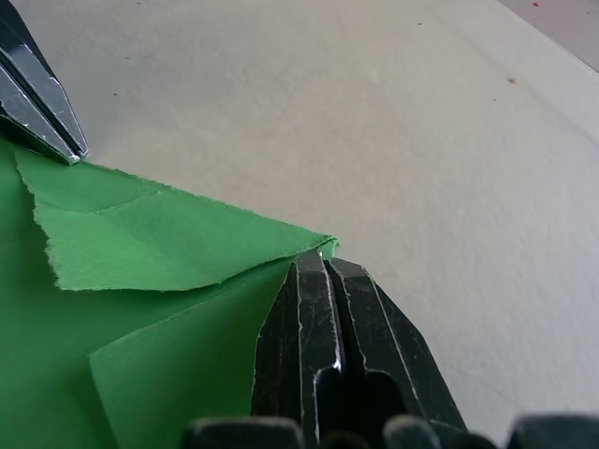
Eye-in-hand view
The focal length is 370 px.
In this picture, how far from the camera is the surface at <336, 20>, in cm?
17.4 cm
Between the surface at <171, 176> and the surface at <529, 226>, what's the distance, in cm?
12.6 cm
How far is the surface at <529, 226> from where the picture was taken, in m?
0.130 m
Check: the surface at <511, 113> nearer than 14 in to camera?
yes
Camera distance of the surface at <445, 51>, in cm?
17.2 cm
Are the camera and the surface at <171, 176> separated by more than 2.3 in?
yes
